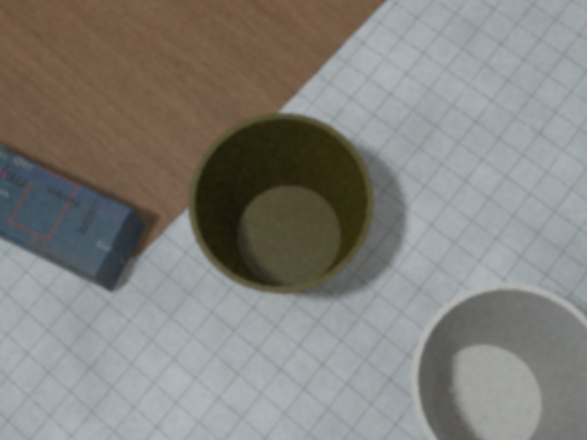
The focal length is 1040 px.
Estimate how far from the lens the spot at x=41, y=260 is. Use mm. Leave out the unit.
574
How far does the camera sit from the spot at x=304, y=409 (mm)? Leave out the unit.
549
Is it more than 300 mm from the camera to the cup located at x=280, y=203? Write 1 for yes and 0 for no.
1
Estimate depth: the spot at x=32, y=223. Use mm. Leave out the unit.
536
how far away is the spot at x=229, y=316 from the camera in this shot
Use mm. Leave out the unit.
562
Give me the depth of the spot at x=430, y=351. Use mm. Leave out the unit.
486
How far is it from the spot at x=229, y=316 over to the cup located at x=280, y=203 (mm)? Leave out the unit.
67
